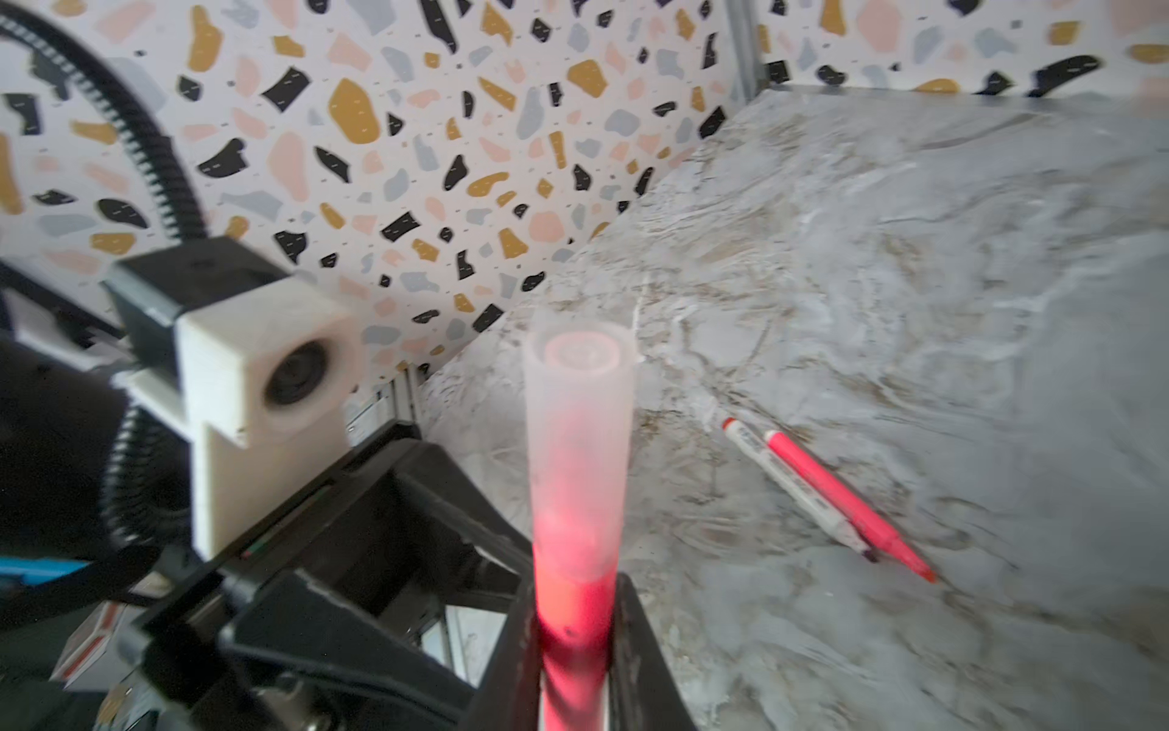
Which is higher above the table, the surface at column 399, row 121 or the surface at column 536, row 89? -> the surface at column 399, row 121
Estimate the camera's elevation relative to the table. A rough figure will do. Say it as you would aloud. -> thirty-three centimetres
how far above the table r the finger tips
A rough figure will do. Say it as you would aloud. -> twenty-four centimetres
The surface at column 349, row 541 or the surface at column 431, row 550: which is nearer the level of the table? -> the surface at column 431, row 550
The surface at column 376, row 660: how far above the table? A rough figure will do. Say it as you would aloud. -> twenty-four centimetres
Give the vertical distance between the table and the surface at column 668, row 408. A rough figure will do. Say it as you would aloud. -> zero centimetres
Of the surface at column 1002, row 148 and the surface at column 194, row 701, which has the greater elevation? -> the surface at column 194, row 701
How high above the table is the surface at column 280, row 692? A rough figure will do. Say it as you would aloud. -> twenty-four centimetres
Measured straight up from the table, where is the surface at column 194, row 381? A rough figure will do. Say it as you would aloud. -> thirty centimetres
